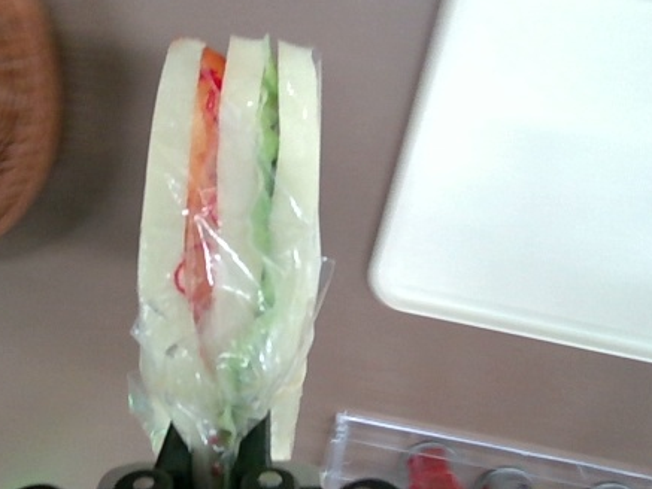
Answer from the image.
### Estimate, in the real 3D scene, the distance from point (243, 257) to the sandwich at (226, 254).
0.2in

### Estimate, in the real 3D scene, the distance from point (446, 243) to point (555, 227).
3.3in

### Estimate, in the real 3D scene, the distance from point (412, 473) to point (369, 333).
5.7in

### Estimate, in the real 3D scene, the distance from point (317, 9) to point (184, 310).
11.8in

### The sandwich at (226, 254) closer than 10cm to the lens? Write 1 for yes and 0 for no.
0

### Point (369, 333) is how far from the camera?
19.6in

